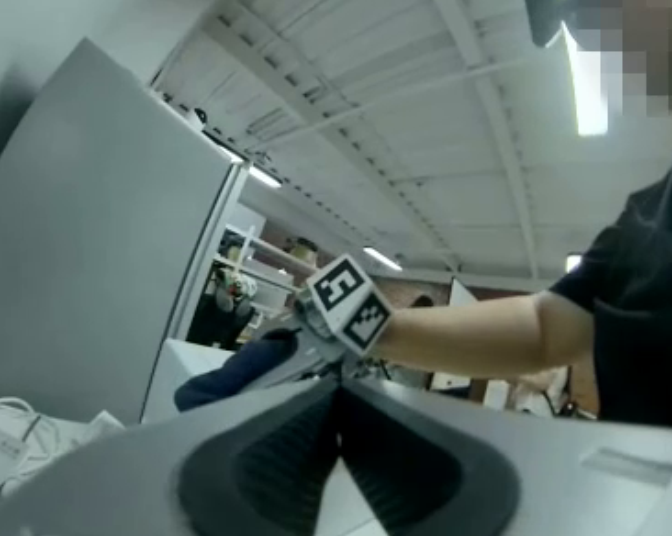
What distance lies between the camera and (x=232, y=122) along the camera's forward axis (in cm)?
287.0

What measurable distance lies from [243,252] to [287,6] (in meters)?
2.75

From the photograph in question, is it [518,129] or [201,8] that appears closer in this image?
[201,8]

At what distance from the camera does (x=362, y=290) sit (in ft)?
0.92

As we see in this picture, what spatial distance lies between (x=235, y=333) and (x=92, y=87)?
6.781 ft

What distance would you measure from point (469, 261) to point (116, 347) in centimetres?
503.2

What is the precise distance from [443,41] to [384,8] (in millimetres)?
429

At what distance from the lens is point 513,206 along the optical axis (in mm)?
2903

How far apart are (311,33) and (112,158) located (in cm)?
183.1

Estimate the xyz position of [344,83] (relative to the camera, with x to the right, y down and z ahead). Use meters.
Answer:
(0.080, -1.500, 1.976)

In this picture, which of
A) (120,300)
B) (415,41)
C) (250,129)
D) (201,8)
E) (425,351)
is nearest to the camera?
(425,351)

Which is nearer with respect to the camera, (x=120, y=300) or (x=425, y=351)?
(x=425, y=351)

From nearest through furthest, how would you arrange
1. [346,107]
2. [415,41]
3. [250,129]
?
[415,41] → [346,107] → [250,129]

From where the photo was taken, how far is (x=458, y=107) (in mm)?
1867

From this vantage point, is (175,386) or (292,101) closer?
(175,386)

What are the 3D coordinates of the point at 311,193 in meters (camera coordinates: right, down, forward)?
(-0.377, -1.144, 4.138)

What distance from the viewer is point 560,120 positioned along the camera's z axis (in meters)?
1.60

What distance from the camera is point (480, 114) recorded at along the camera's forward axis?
6.109ft

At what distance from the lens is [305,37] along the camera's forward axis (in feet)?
5.27

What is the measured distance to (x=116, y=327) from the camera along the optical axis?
53.6cm

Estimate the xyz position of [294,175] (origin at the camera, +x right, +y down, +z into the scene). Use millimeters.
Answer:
(-576, -1302, 3720)

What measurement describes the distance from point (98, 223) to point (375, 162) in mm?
2878

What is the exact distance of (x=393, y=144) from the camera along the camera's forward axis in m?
2.55
